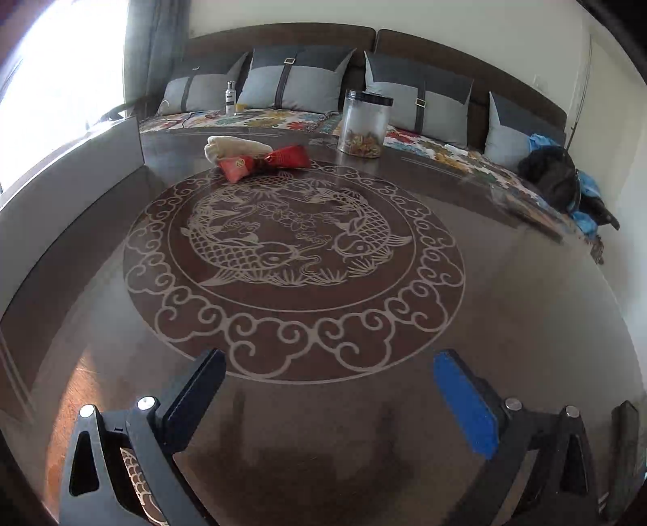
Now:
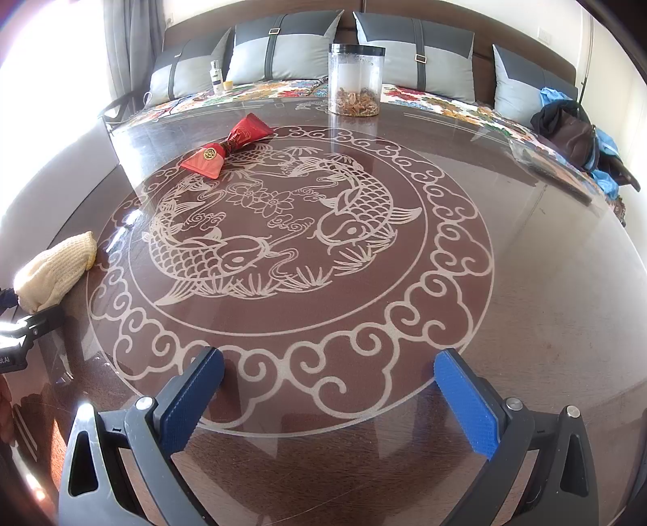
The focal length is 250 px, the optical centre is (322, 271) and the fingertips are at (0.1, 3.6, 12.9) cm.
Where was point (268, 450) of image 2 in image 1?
[300, 394]
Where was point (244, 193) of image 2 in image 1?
[274, 210]
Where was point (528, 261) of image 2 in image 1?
[495, 280]
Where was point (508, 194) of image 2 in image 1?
[484, 230]
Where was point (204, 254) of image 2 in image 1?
[244, 252]
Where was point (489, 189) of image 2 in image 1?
[468, 225]
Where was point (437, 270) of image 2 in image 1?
[421, 280]
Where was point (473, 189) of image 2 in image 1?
[453, 224]
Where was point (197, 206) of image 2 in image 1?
[233, 214]
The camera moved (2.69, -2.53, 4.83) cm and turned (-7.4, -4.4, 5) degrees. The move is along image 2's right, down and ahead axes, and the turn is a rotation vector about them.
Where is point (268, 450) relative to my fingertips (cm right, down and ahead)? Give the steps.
Match in image 1: (300, 394)
Lens distortion: too large to triangulate
Depth by eye ≈ 8.6 cm
Right of the camera ≈ -2.4 cm
Down from the camera ≈ 7.8 cm
Offset = (right, down, depth) − fingertips = (-2.4, 7.8, 8.6) − (0.1, 3.6, 12.9) = (-2.5, 4.2, -4.3) cm
If I closed now, would that point be between the fingertips? no
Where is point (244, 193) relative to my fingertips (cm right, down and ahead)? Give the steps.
Match in image 1: (274, 210)
Lens distortion: too large to triangulate
Depth by eye ≈ 19.2 cm
Right of the camera ≈ -6.5 cm
Down from the camera ≈ -6.4 cm
Offset = (right, down, depth) − fingertips = (-6.5, -6.4, 19.2) − (0.1, 3.6, 12.9) = (-6.6, -10.0, 6.3) cm
If I closed now, would that point be between the fingertips? no
